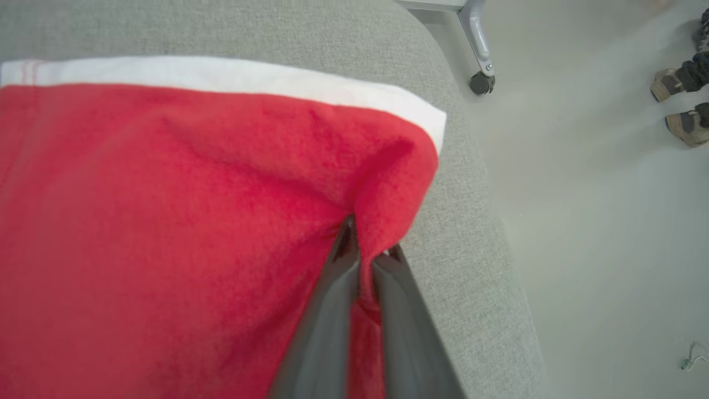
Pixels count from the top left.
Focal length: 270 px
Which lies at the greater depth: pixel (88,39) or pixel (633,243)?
Pixel (633,243) is further away.
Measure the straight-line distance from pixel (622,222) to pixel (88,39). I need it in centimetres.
roughly 109.0 centimetres
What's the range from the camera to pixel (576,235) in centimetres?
Looks like 69.1 centimetres.
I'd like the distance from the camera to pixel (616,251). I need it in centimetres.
It's roughly 70.4 centimetres from the lens.
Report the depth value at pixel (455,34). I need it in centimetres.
The camera is 73.8 centimetres from pixel (455,34).
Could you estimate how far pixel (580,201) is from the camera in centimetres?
Pixel (580,201) sits about 71.7 centimetres away.
